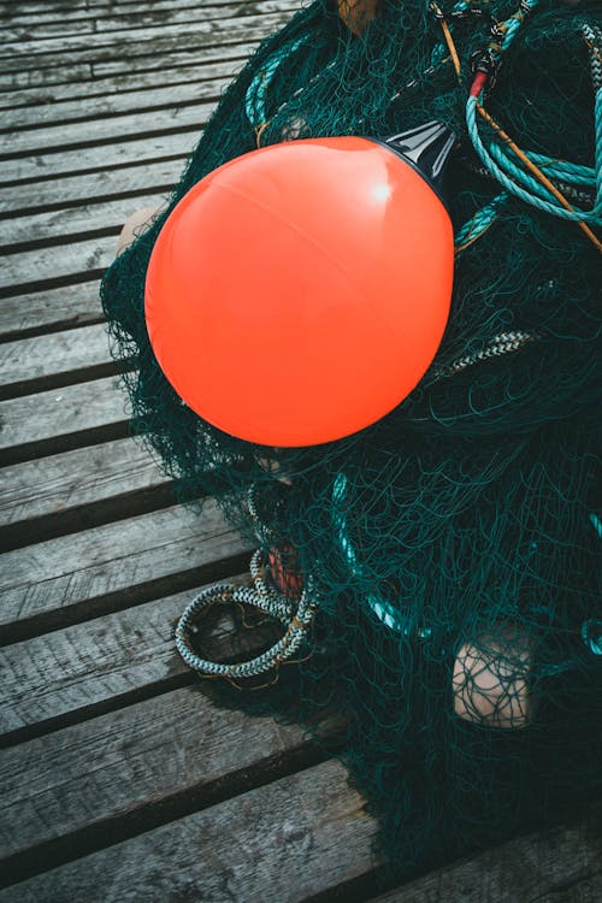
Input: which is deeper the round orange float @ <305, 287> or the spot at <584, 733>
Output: the spot at <584, 733>
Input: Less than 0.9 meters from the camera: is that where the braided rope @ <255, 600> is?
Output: nope
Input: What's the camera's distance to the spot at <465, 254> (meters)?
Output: 1.195 meters
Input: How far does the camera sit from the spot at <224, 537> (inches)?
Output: 63.2 inches
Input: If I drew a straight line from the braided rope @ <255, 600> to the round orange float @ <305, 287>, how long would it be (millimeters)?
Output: 628 millimeters
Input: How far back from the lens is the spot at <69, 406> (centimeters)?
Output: 178.7 centimeters
